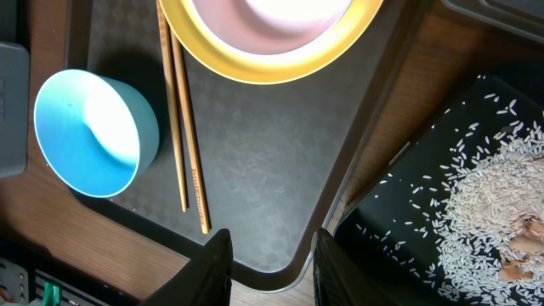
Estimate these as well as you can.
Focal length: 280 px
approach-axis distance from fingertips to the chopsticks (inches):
7
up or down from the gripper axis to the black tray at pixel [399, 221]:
down
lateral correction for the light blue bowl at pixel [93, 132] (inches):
8 to the left
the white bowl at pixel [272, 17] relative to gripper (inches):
0 to the right, 3 up, 7 forward
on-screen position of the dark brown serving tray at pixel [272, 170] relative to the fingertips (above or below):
above
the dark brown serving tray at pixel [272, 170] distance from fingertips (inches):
7
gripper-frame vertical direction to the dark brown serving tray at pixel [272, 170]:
down
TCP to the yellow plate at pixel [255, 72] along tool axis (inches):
6
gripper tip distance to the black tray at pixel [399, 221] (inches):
8
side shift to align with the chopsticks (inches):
3 to the left
